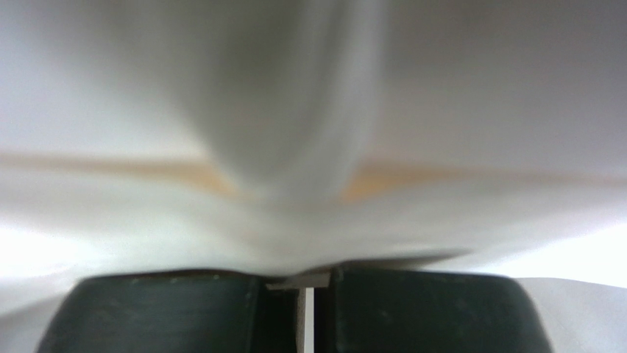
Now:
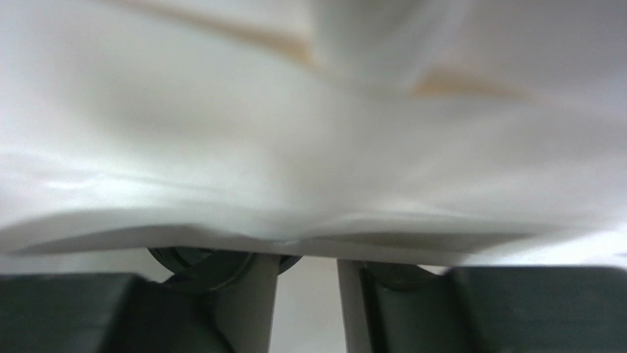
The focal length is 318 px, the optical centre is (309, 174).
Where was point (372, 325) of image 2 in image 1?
on the gripper
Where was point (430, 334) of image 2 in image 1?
on the gripper
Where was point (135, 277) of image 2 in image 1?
on the gripper
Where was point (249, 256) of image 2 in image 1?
on the gripper
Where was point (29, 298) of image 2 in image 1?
on the gripper
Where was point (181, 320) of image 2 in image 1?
on the gripper
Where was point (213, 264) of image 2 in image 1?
on the gripper
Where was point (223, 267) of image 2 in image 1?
on the gripper
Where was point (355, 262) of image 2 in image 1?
on the gripper
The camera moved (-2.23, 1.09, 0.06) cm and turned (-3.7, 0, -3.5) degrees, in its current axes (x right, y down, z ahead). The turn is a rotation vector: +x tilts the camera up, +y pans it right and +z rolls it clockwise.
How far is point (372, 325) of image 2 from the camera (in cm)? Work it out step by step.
Same point in image 1: it moves with the camera, so can't triangulate
Depth by eye ~ 7.0 cm
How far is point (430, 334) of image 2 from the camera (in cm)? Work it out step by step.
Same point in image 1: it moves with the camera, so can't triangulate
Depth by eye ~ 4.5 cm
